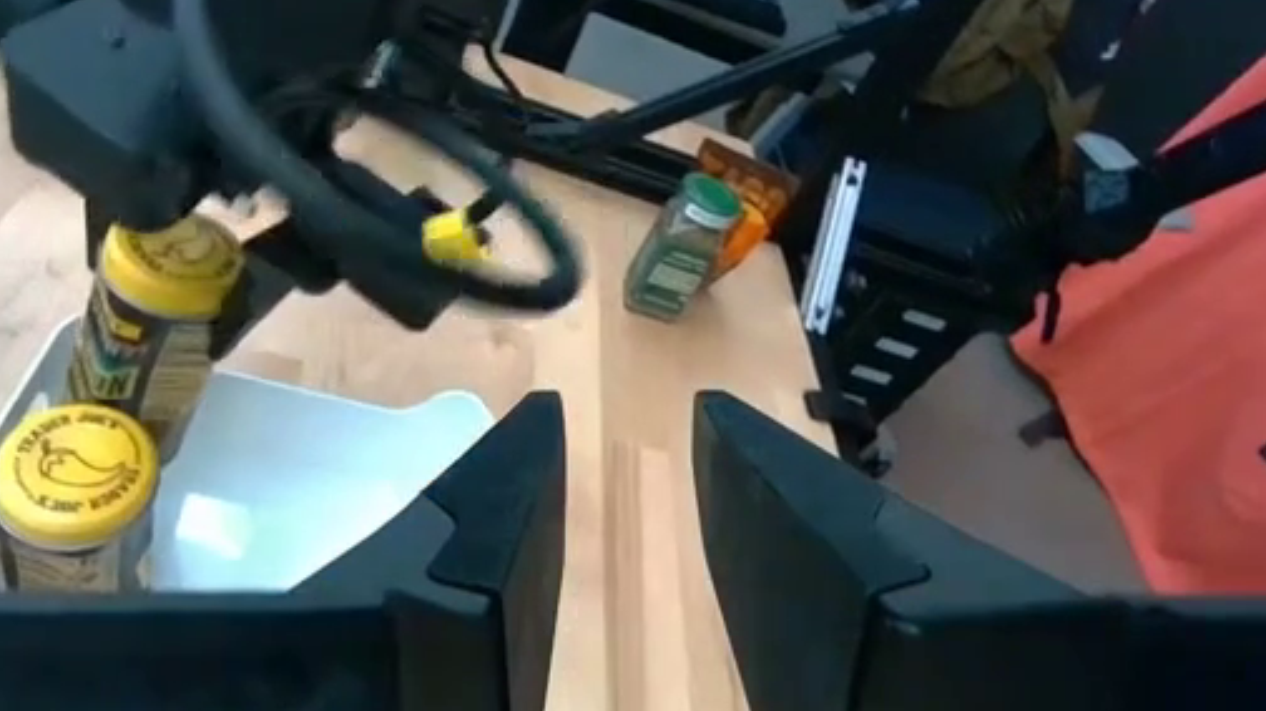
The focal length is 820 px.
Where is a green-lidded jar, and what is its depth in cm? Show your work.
Pixel: (679, 252)
Endpoints: (644, 311), (721, 182)
Size in pixels = √((721 − 644)² + (311 − 182)²) = 150 px
Real size ≈ 11.2 cm
Distance from the camera = focal length × real size ÷ size in pixels = 820 × 11.2 ÷ 150 = 61.2 cm
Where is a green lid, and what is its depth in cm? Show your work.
Pixel: (707, 192)
Endpoints: (684, 177), (737, 215)
Size in pixels = √((737 − 684)² + (215 − 177)²) = 65 px
Real size ≈ 4.5 cm
Distance from the camera = focal length × real size ÷ size in pixels = 820 × 4.5 ÷ 65 = 56.8 cm
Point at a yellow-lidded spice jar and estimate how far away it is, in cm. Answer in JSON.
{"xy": [76, 461], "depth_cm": 26.8}
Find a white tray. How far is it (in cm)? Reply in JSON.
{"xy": [305, 463], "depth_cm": 42.3}
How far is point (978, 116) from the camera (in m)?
1.685
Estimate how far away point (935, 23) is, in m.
0.621
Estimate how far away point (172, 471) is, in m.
0.395
